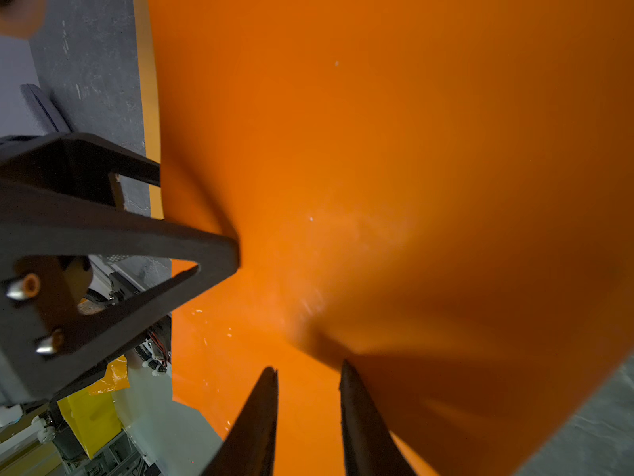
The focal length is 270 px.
When the spot at (155, 171) and the spot at (375, 347) are compared by distance to the camera, the closer is the spot at (375, 347).
In this image, the depth of the spot at (172, 114) is roughly 3.9 inches.
From the lens, the spot at (286, 267) is about 3.9 inches away.
The distance between the camera and the spot at (217, 357) comes out to 5.8 inches.
When the spot at (136, 173) and the spot at (320, 274) are compared by camera distance, the farther is the spot at (136, 173).
